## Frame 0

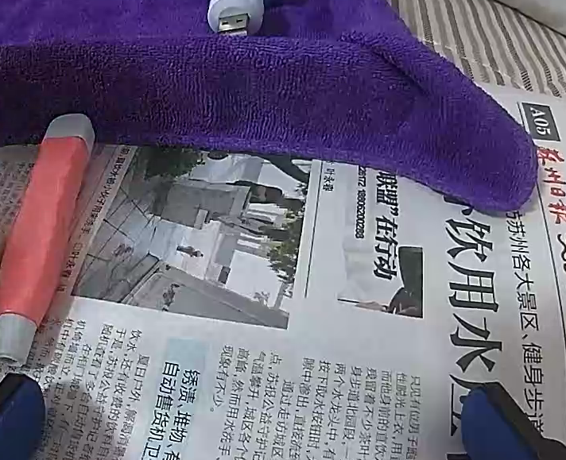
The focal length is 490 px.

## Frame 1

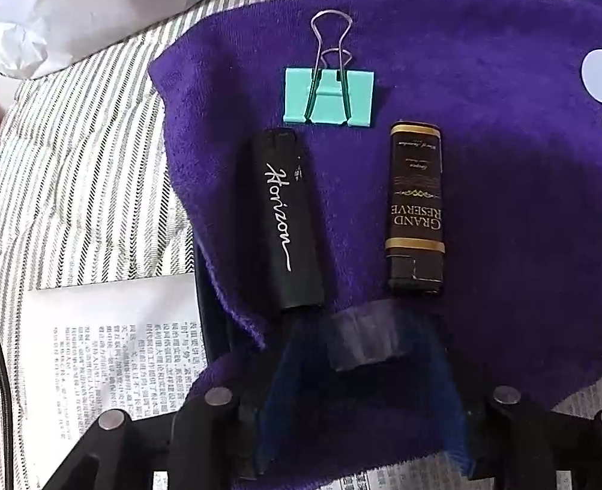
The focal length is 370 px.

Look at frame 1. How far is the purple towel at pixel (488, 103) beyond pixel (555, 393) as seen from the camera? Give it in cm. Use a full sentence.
With pixel (555, 393) set to zero depth, the purple towel at pixel (488, 103) sits at 5.6 centimeters.
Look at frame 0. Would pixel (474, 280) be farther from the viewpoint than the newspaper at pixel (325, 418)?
Yes.
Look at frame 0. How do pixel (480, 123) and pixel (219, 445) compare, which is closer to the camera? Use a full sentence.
Looking at pixel (480, 123) and pixel (219, 445), what sits nearer the lens is pixel (219, 445).
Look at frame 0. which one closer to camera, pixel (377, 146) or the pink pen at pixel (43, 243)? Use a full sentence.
Out of pixel (377, 146) and the pink pen at pixel (43, 243), closest to the camera is the pink pen at pixel (43, 243).
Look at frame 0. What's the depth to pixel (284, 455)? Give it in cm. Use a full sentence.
The distance from the camera to pixel (284, 455) comes out to 10.1 centimeters.
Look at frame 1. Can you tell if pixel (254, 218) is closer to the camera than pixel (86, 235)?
Yes.
